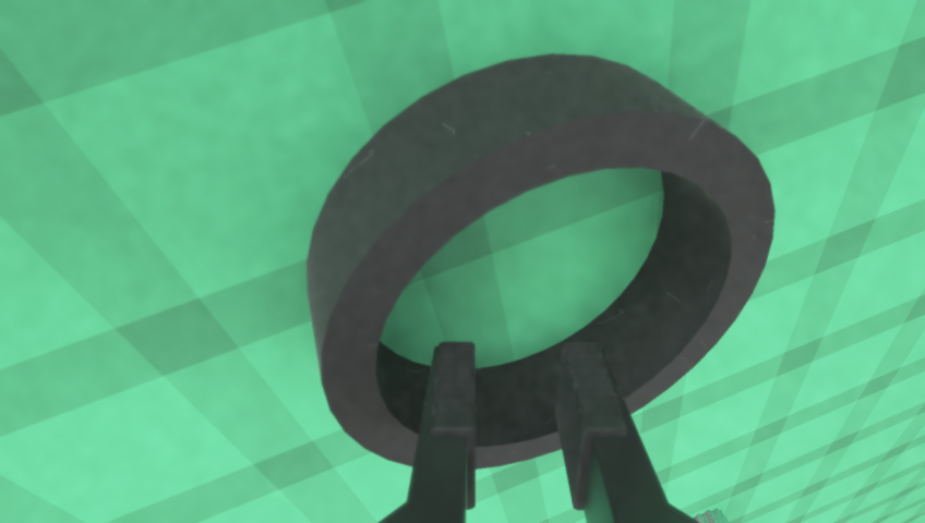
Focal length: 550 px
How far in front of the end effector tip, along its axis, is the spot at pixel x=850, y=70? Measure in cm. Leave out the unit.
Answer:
3.7
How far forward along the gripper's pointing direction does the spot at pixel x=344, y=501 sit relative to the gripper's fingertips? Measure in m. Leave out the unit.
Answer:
0.023
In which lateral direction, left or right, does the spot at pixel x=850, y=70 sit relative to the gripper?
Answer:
right
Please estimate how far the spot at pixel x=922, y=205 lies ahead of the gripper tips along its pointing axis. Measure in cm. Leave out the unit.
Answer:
6.6
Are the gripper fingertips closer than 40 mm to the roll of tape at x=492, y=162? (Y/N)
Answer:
N.
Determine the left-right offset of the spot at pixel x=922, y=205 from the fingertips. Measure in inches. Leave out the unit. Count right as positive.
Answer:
+5.1
